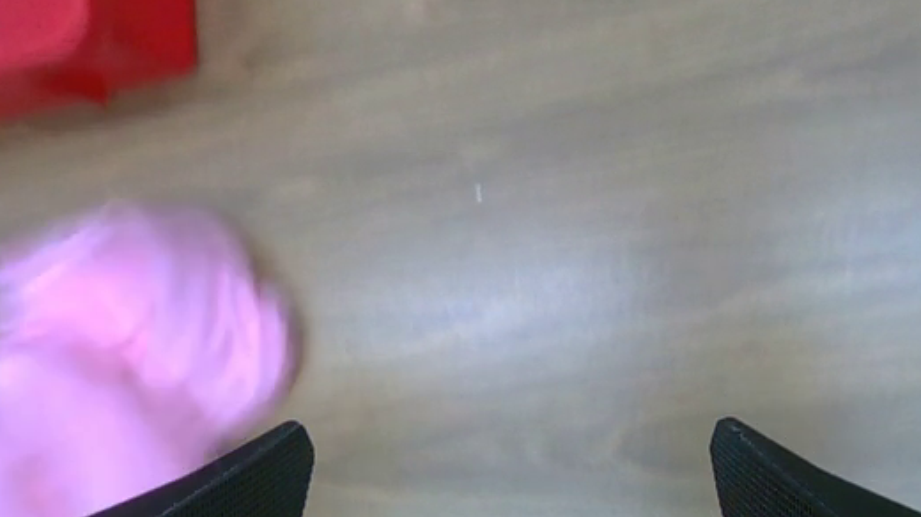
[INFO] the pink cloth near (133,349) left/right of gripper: left
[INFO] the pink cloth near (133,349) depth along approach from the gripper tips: 0.140 meters
